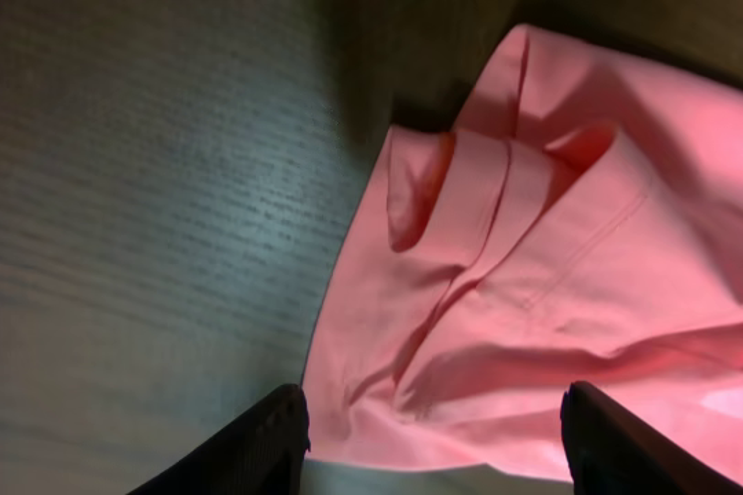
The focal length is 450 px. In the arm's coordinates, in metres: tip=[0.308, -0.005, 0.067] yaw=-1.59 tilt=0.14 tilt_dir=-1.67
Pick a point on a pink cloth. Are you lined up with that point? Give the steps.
Pink cloth: at (611, 239)
Going straight down, the gripper lands at: (405, 258)
Offset right in the picture ≈ 0.064 m
Offset up in the picture ≈ 0.013 m
Picture right, in the arm's axes = (cos(yaw), sin(yaw)) = (cos(-1.59), sin(-1.59)) = (-0.019, -1.000)
Picture up, in the arm's axes = (-sin(yaw), cos(yaw)) = (1.000, -0.019)
Move = offset right × picture right + offset up × picture up = 0.064 × (-0.019, -1.000) + 0.013 × (1.000, -0.019) = (0.012, -0.064) m
Target = tip + move = (0.308, -0.005) + (0.012, -0.064) = (0.320, -0.069) m
Distance to move = √(0.012² + (-0.064)²) = 0.065 m
Lined up (within 0.02 m)? 0.065 ≥ 0.02, so no
